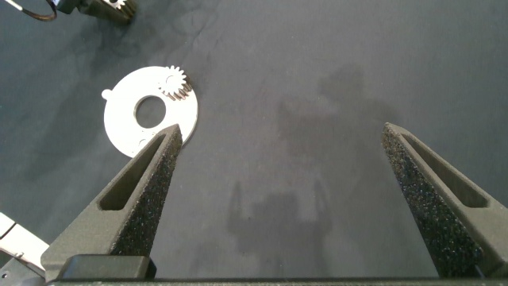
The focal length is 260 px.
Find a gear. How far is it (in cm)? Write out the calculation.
Location: (175, 88)
Edge pixels: (164, 76), (189, 92)
Apparent span = √((189 − 164)² + (92 − 76)²) = 30 px
Actual span ≈ 4.2 cm
Distance from the camera = focal length × actual span / apparent span = 260 × 4.2 / 30 = 36.4 cm
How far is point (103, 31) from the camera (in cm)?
40.8
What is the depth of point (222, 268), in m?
0.332
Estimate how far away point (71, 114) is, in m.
0.386
